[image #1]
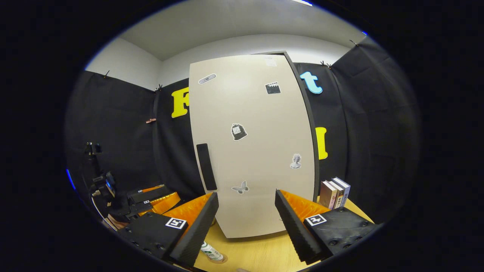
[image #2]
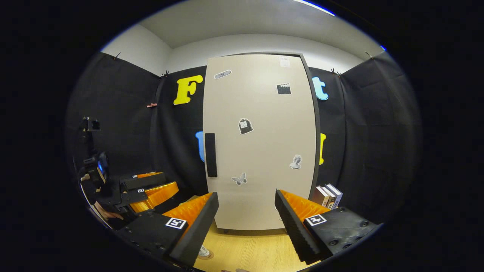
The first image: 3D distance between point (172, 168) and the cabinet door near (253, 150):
93.6 cm.
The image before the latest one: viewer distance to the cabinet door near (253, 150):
37.1 cm.
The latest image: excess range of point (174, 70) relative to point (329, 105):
39.8 cm.
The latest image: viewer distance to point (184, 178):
88.5 cm.
